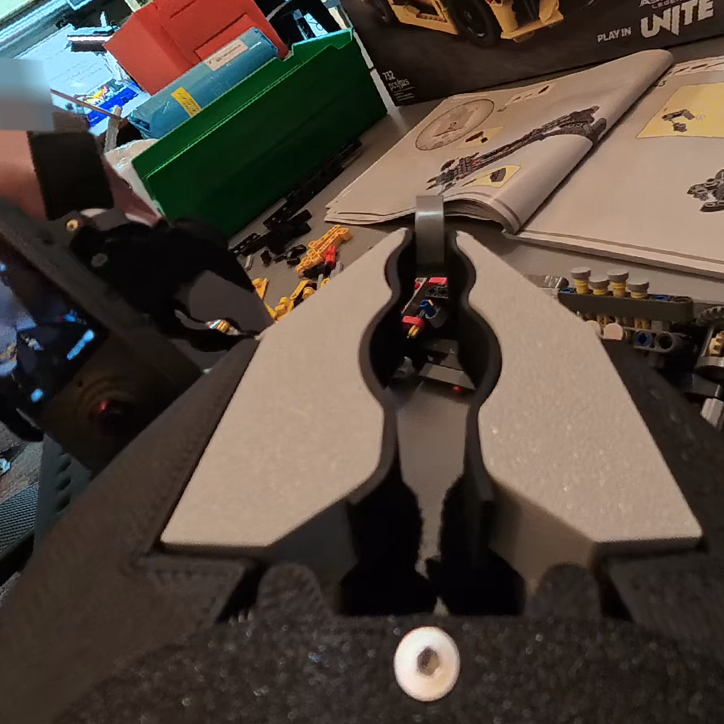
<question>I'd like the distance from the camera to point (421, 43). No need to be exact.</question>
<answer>Approx. 52 cm</answer>
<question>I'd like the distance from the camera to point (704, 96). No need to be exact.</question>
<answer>Approx. 29 cm</answer>
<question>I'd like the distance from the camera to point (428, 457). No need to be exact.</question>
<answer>Approx. 25 cm</answer>
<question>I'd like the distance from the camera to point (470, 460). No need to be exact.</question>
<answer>Approx. 7 cm</answer>
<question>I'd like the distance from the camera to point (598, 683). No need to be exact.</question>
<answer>Approx. 5 cm</answer>
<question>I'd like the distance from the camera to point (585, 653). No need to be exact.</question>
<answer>Approx. 5 cm</answer>
